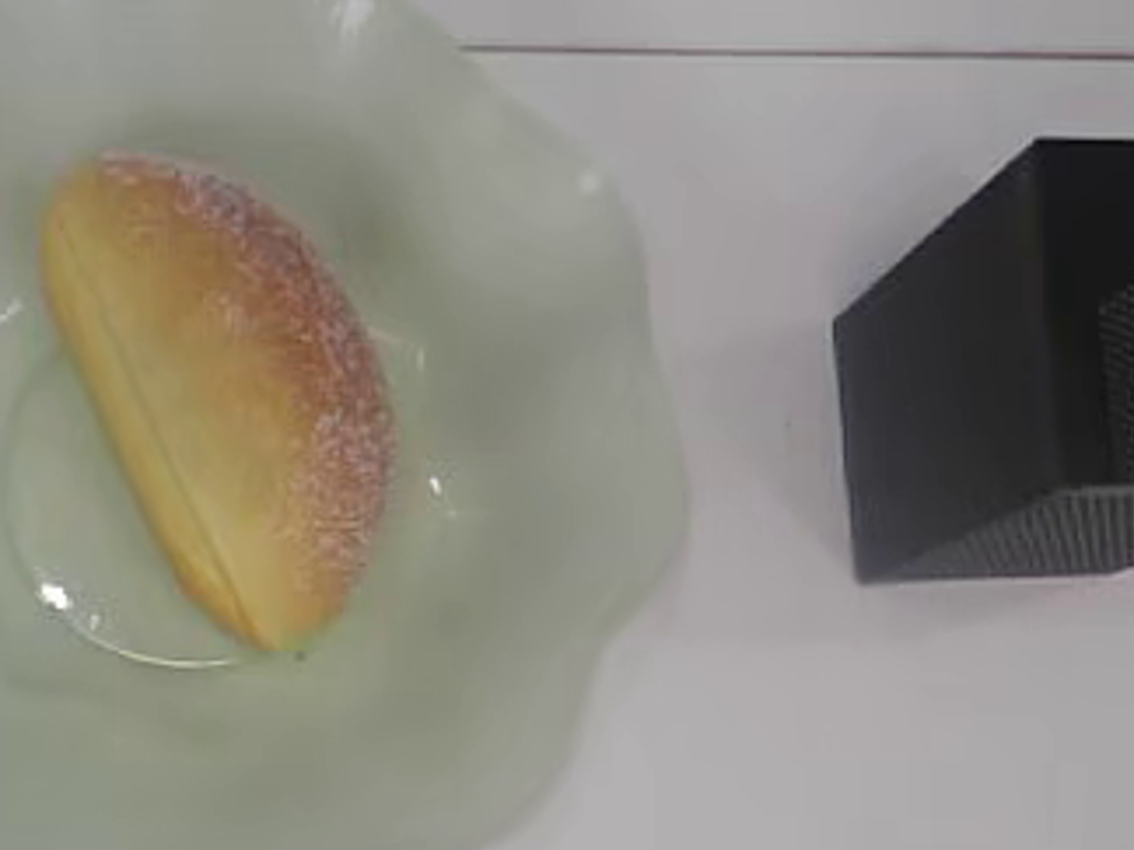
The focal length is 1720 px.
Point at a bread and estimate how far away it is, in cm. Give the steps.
Position in the image: (222, 348)
Edges: (133, 157), (339, 606)
Apparent size = √((339 − 133)² + (606 − 157)²) = 494 px
Physical size ≈ 10.9 cm
Depth = focal length × physical size ÷ apparent size = 1720 × 10.9 ÷ 494 = 38.0 cm
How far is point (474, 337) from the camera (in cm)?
42.0
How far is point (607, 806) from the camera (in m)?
0.426
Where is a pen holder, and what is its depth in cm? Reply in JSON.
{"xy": [1118, 365], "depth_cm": 44.1}
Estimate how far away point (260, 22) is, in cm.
39.2
